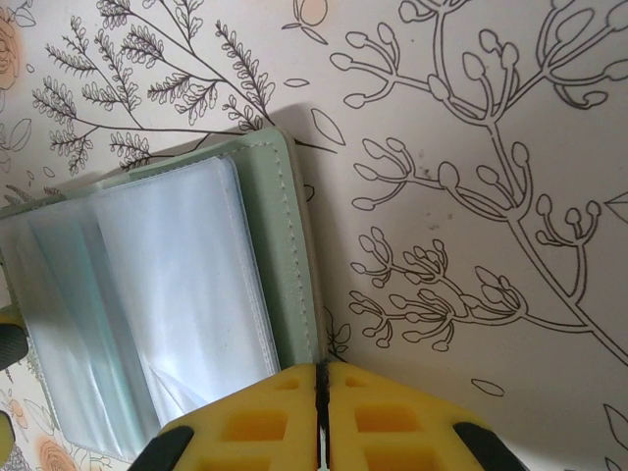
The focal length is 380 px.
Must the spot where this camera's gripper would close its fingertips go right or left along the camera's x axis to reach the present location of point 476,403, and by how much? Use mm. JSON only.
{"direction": "right", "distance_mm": 35}

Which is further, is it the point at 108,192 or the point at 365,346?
the point at 108,192

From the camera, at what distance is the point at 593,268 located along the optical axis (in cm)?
7.1

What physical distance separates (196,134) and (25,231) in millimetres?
93

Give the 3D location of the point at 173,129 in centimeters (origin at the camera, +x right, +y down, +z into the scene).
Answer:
(-4.2, -3.1, 11.1)

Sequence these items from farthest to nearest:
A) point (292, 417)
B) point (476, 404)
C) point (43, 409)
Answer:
point (43, 409) > point (476, 404) > point (292, 417)

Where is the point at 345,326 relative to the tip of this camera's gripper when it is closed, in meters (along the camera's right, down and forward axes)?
(0.006, -0.012, 0.005)

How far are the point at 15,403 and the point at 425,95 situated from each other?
0.26 m

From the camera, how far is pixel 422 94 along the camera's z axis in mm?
78

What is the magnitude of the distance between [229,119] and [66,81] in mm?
71

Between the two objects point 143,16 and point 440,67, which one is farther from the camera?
point 143,16

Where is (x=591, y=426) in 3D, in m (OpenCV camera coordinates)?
(0.056, 0.039, 0.077)

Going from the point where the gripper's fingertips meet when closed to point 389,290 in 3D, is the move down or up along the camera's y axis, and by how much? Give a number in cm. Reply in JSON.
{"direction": "up", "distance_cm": 2.2}

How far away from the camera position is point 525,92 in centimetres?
7.0

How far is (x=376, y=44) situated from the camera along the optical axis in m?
0.08

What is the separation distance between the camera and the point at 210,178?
95 millimetres

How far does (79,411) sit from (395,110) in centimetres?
16.8

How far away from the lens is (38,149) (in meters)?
0.14

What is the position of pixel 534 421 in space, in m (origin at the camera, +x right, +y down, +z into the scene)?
(0.047, 0.040, 0.082)

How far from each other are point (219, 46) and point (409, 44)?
0.05m

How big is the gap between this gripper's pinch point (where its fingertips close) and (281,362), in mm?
14

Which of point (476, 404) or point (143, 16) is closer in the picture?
point (476, 404)

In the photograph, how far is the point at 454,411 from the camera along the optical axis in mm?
66

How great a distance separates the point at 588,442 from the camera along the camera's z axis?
7.8 cm

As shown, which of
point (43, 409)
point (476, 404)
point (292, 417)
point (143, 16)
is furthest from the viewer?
point (43, 409)

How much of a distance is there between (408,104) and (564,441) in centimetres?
7.8

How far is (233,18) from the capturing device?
0.309ft
